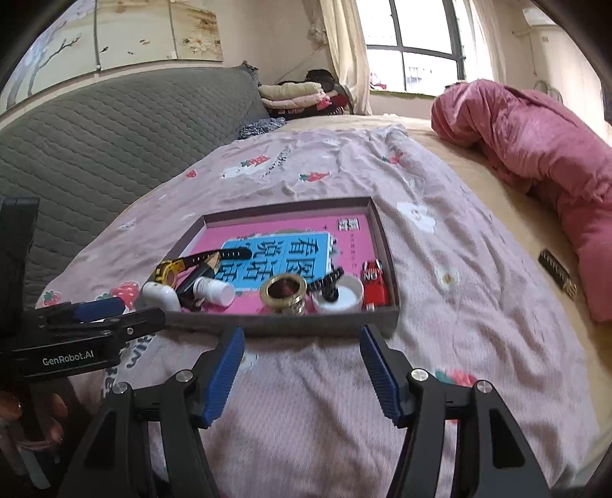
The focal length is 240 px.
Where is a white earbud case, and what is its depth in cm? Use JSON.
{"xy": [163, 297], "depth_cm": 22.7}
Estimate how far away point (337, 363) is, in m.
0.190
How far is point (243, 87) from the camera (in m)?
1.293
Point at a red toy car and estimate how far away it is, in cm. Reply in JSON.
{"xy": [374, 289], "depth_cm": 22.1}
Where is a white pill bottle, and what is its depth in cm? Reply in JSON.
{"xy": [214, 290], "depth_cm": 24.3}
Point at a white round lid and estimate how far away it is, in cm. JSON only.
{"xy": [342, 298], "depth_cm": 22.6}
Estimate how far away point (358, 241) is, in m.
0.310
